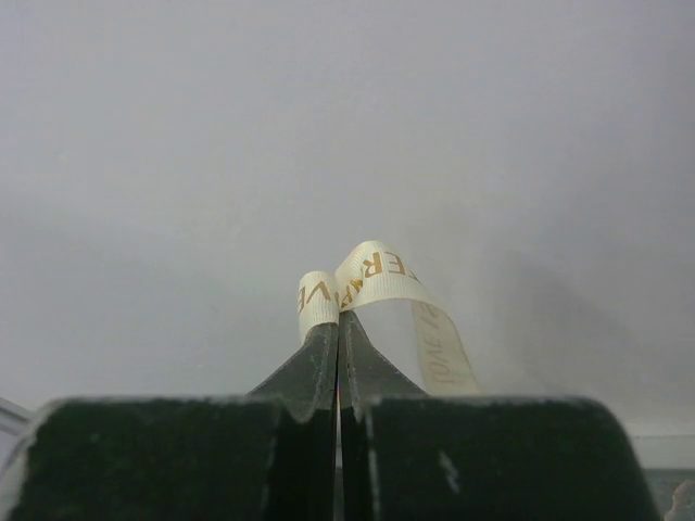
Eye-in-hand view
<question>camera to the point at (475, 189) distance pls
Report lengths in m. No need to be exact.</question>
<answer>0.18 metres</answer>
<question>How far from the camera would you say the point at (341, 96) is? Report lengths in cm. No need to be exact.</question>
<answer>16 centimetres</answer>
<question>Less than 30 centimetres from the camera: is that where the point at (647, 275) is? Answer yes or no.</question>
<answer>Yes</answer>
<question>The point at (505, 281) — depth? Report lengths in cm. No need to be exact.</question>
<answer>21 centimetres</answer>
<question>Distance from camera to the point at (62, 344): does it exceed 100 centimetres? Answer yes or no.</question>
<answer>No</answer>
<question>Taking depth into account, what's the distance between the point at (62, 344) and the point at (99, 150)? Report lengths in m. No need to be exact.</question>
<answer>0.28 metres</answer>
